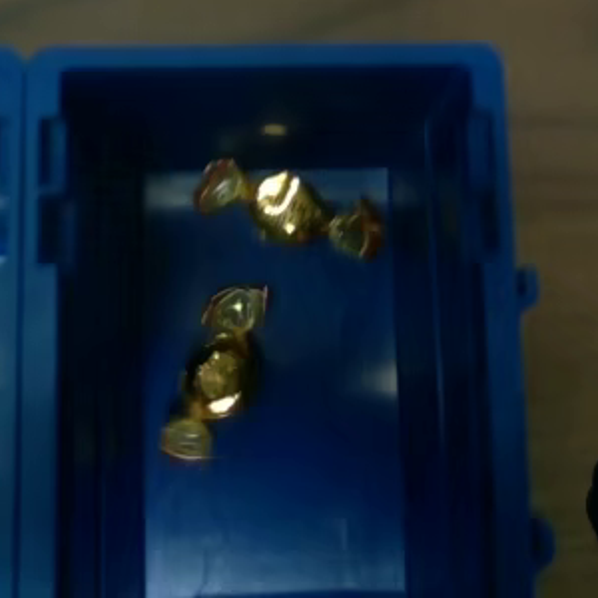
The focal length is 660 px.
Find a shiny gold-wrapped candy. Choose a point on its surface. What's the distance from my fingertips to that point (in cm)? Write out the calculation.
Where the fingertips would meet: pixel (295, 446), depth ≈ 9.9 cm
Shiny gold-wrapped candy: pixel (290, 212), depth ≈ 20.8 cm
Forward = object depth - fingertip depth = 20.8 - 9.9 = 10.9 cm
Right of the fingertips ≈ -0.1 cm
Down from the fingertips ≈ -4.1 cm
Total distance = √(forward² + right² + down²) = √(10.9² + (-0.1)² + (-4.1)²) = 11.6 cm
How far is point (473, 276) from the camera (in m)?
0.140
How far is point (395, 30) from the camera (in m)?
0.228
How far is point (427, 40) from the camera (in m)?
0.228
